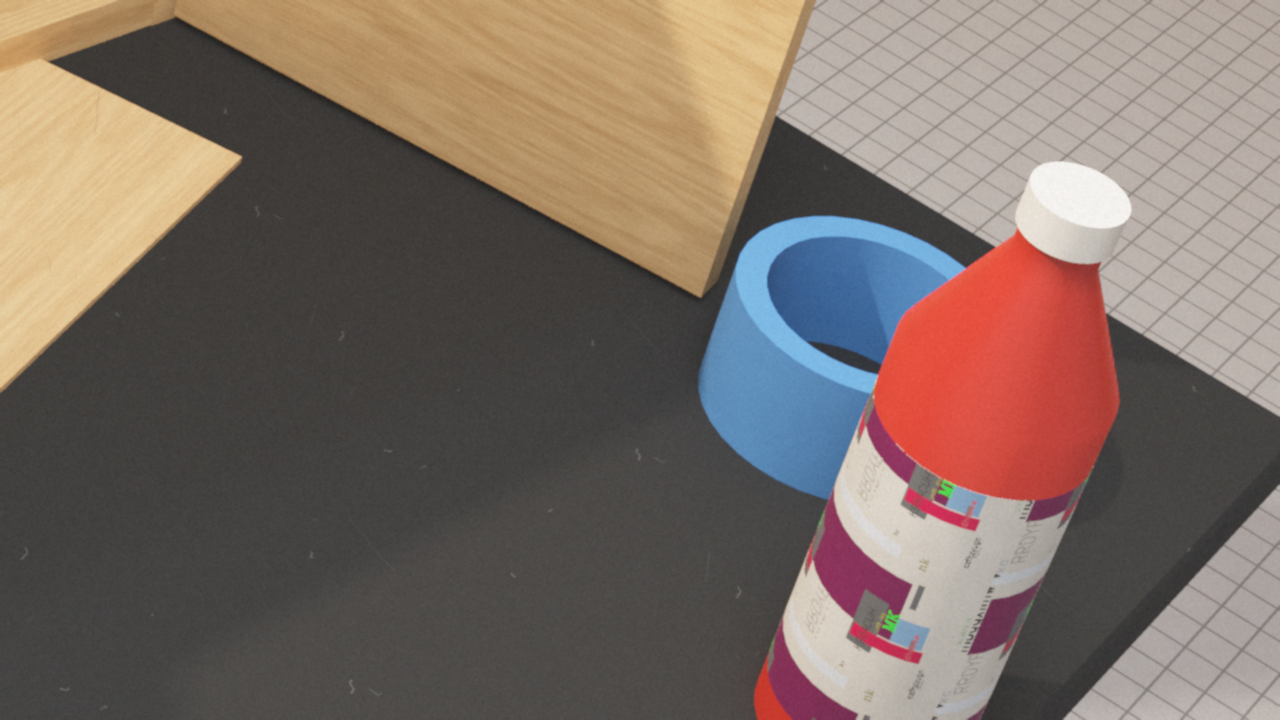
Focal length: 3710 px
What's the depth of the bottle at pixel x=959, y=475 in this frame in centimetres?

Roughly 107.1 cm

which is deeper the spot at pixel x=855, y=655 or the spot at pixel x=1158, y=433

The spot at pixel x=1158, y=433

Does the spot at pixel x=653, y=163 lie farther from the camera than the spot at pixel x=158, y=670? (Y/N)

Y

Tell me the distance from the camera to the spot at pixel x=1028, y=227. In centimetres, please.

Roughly 104.6 cm

